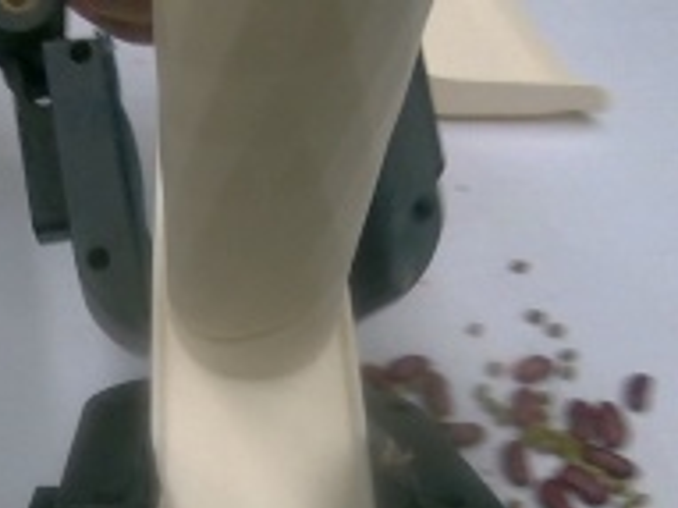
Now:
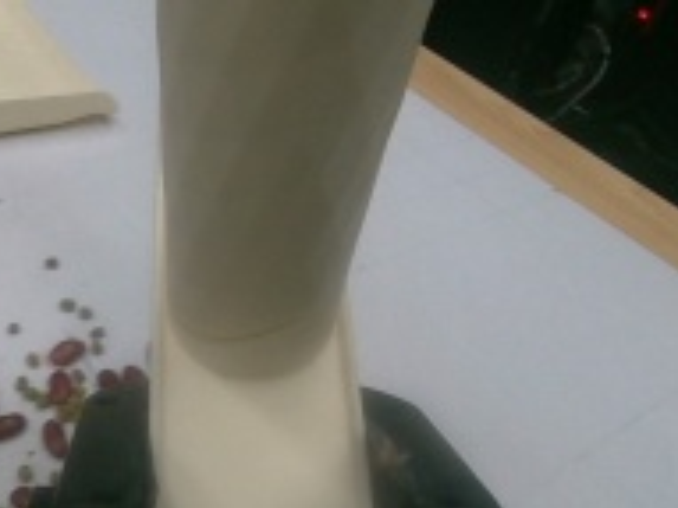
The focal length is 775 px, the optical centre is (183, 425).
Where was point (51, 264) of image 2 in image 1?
[518, 267]
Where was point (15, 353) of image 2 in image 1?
[474, 357]
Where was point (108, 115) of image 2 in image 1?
[588, 113]
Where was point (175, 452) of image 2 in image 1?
moved
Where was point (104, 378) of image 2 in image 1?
[576, 406]
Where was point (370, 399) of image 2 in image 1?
on the gripper
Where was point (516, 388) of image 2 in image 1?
out of view
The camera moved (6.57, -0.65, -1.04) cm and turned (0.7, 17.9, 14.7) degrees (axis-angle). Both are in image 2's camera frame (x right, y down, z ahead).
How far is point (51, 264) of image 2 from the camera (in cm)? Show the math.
Same point in image 1: (518, 267)
Lens distortion: small
Corrected for the turn = (518, 267) rotated by (-0.7, -17.9, -14.7) degrees = (214, 243)
Parallax in x = 214 - 51 = 163 px
Pixels from centre = 214 - 183 = 31 px
Depth = (focal length * move right - pixels from centre * move ahead) / parallax = (775 * 6.57 - 31 * (-1.04)) / 163 = (5091.75 - (-32.24)) / 163 = 5123.99 / 163 = 31.4 cm
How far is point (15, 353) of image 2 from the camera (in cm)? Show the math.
Same point in image 1: (474, 357)
Lens distortion: small
Corrected for the turn = (474, 357) rotated by (-0.7, -17.9, -14.7) degrees = (198, 333)
Parallax in x = 198 - 15 = 183 px
Pixels from centre = 198 - 183 = 15 px
Depth = (focal length * move right - pixels from centre * move ahead) / parallax = (775 * 6.57 - 15 * (-1.04)) / 183 = (5091.75 - (-15.6)) / 183 = 5107.35 / 183 = 27.9 cm
